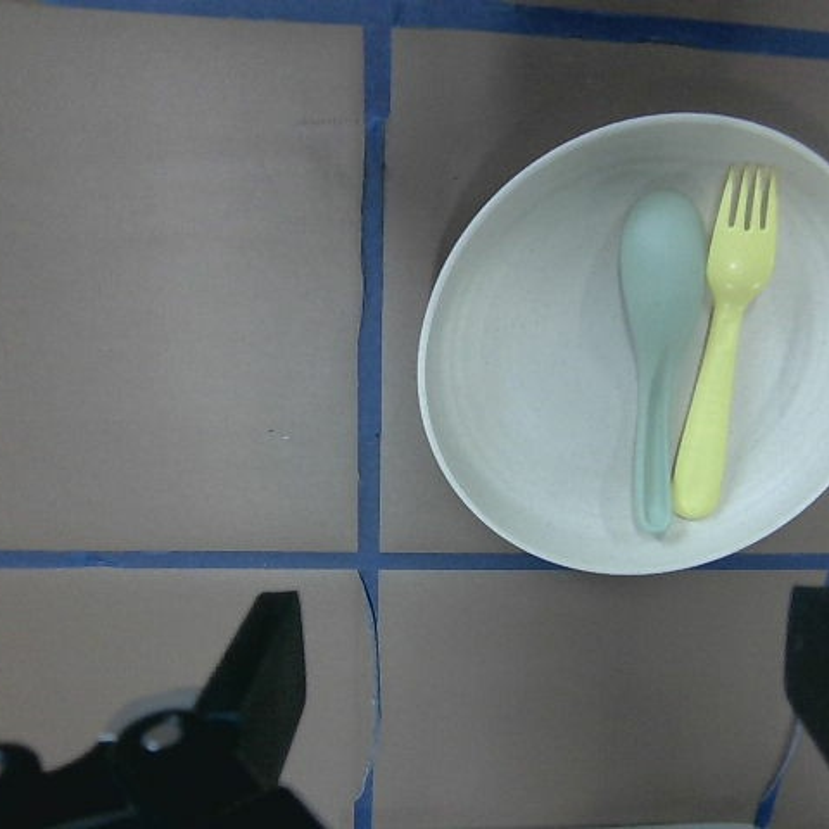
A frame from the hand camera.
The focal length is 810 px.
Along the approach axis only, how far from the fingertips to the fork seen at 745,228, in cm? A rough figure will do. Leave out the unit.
18
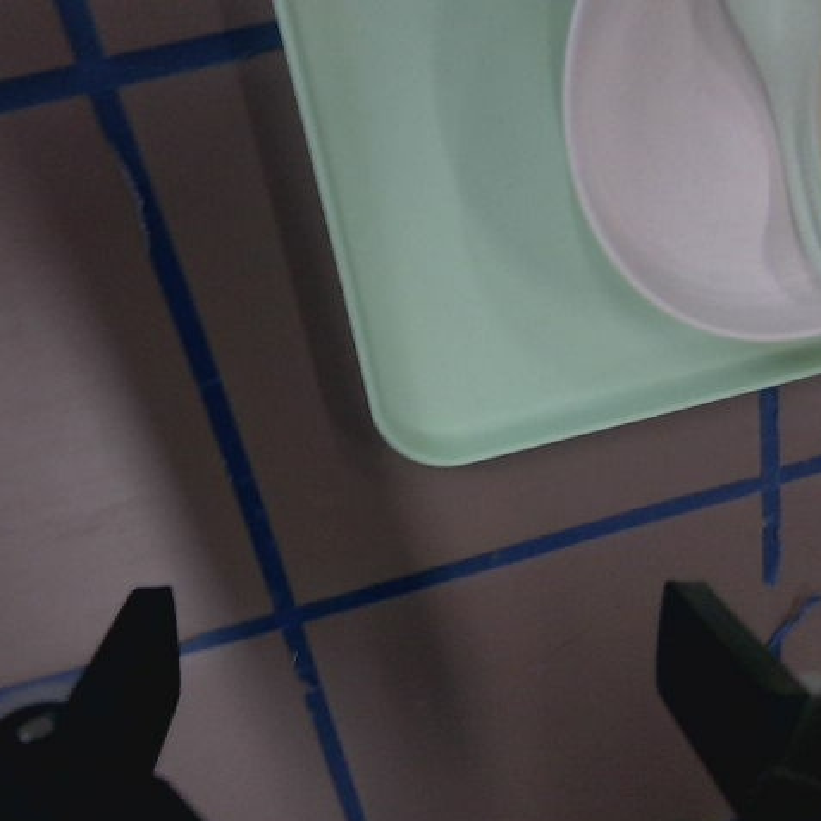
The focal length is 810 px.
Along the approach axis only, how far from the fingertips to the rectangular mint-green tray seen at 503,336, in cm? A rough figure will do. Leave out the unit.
19
